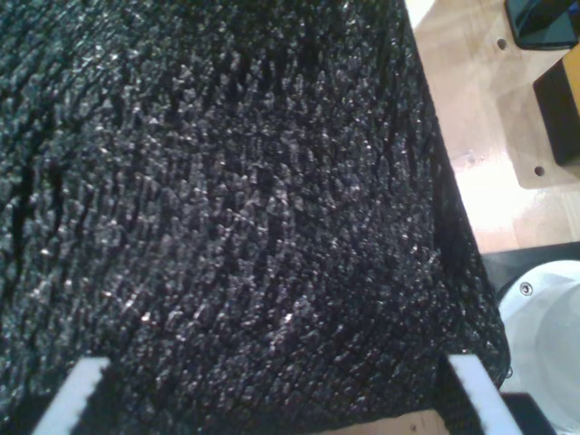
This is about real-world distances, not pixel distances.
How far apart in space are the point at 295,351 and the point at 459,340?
0.253ft

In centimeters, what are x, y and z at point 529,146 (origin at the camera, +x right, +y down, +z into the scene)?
(16.9, -5.3, 39.4)

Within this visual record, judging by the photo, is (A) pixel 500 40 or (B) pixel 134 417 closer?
(B) pixel 134 417

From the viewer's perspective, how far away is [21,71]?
0.27 m

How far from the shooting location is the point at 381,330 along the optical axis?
24.9 centimetres

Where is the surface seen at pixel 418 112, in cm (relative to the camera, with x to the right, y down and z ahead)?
(6.8, -5.8, 29.5)

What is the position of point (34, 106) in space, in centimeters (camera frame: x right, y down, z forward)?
(-12.0, -5.4, 26.1)

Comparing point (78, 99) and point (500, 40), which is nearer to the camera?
point (78, 99)

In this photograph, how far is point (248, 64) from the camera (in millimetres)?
285

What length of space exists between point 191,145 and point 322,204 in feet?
0.23

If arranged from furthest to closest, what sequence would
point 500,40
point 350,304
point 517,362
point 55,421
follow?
point 500,40
point 517,362
point 350,304
point 55,421

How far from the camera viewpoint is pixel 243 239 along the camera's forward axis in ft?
0.83

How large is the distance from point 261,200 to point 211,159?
31 millimetres

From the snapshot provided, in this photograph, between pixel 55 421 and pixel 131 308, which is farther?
pixel 131 308

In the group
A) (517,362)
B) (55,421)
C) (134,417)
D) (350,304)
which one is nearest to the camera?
(55,421)

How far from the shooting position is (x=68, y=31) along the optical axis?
0.28 metres

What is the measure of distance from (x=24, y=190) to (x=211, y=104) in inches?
3.70

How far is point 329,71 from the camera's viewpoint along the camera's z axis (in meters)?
0.29

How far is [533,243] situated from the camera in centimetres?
37.5

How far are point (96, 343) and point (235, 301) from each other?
0.193 ft

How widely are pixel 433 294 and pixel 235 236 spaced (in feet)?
0.32

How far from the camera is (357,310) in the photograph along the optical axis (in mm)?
249

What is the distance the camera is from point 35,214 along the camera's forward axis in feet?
0.79
